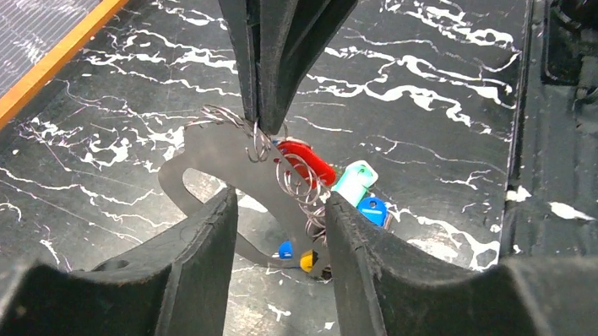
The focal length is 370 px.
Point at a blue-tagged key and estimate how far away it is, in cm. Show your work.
Pixel: (372, 207)
Opposite edges: (361, 202), (386, 217)
Apparent span = sqrt((386 - 361)^2 + (217 - 202)^2) = 29 px
Real span: about 2.1 cm
Depth = focal length * real span / apparent span = 370 * 2.1 / 29 = 26.8 cm
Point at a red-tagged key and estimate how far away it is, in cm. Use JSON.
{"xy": [290, 148], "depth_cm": 18.0}
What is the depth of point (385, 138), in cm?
31.7
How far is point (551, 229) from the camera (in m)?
0.269
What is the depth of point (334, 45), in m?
0.382
